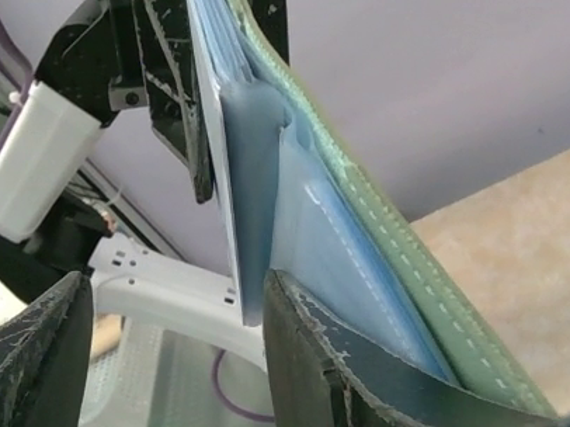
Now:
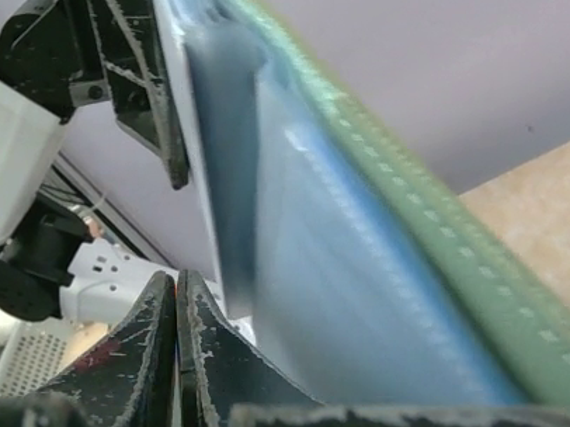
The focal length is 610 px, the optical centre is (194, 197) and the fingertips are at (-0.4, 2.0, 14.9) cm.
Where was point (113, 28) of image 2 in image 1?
[154, 44]
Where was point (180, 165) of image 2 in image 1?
[205, 183]
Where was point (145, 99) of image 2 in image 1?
[178, 112]
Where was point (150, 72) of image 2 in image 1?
[185, 93]
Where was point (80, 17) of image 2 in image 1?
[124, 28]
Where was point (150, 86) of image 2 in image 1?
[185, 105]
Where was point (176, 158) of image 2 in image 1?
[202, 176]
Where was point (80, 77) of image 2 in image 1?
[119, 83]
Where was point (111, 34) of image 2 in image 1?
[152, 47]
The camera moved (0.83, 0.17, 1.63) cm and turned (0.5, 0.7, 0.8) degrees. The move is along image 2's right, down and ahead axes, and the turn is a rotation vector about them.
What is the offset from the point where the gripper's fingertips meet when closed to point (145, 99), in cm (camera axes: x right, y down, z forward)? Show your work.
Match in image 1: (178, 112)
Lens distortion: small
Without the rotation = (178, 112) rotated by (-0.5, -0.7, -0.8) degrees = (169, 118)
Shift in x = 169 − 145 = 24 px
Pixels from centre = 169 − 194 = -25 px
Depth = (focal length × move right − pixels from centre × move ahead) / shift = (610 × 0.83 − (-25) × 1.63) / 24 = (506.3 − (-40.75)) / 24 = 547.05 / 24 = 22.8 cm
Right of the camera = (x − centre x) × depth / focal length = (145 − 194) × 22.8 / 610 = -1.8 cm
Down from the camera = (y − centre y) × depth / focal length = (99 − 197) × 22.8 / 610 = -3.7 cm
From the fingertips = (right, down, depth) − fingertips = (-1.8, -3.7, 22.8) − (-0.4, 2.0, 14.9) = (-1.4, -5.7, 7.9) cm
Between the fingers? no
